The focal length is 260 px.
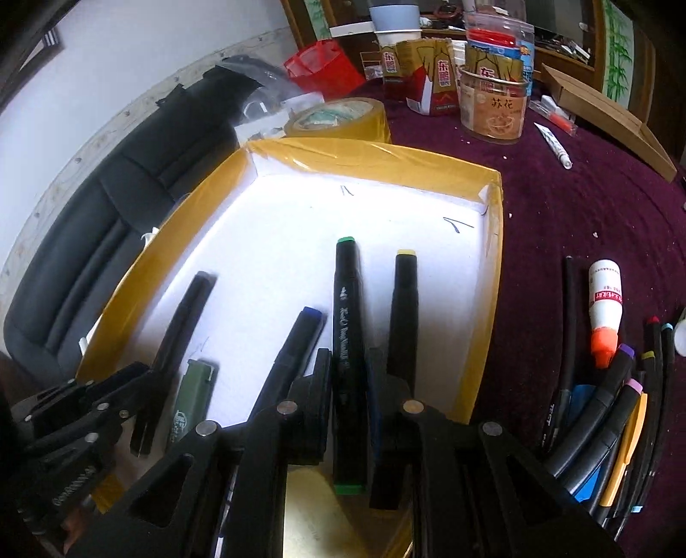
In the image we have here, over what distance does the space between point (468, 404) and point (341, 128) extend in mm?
228

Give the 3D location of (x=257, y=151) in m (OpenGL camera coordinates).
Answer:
(-0.085, 0.135, -0.222)

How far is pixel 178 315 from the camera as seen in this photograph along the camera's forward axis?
0.155 m

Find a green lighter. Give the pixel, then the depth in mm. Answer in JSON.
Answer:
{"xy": [193, 398], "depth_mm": 127}

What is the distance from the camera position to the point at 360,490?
0.087 m

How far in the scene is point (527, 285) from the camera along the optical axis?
0.473 ft

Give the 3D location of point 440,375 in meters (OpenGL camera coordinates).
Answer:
(0.051, -0.045, -0.127)

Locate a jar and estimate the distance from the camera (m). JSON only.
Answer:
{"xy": [492, 107], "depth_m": 0.195}

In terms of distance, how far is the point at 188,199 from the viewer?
0.598 ft

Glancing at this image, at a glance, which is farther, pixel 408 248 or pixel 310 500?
pixel 408 248

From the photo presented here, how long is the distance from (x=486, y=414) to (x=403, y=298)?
0.261 feet

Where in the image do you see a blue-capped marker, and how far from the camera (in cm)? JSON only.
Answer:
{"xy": [296, 347], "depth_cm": 13.6}

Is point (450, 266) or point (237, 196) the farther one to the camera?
point (237, 196)

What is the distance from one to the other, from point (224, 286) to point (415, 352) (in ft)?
0.444

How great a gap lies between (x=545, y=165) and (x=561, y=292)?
0.166 metres

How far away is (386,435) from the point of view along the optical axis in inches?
2.70

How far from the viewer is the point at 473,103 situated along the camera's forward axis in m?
0.208

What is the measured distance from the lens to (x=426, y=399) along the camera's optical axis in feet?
0.400

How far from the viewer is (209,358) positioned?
0.487ft

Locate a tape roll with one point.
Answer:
[339,118]

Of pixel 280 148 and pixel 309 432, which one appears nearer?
pixel 309 432

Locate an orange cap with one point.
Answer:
(604,343)

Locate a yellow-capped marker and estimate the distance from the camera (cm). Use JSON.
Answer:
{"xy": [402, 310], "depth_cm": 13.7}
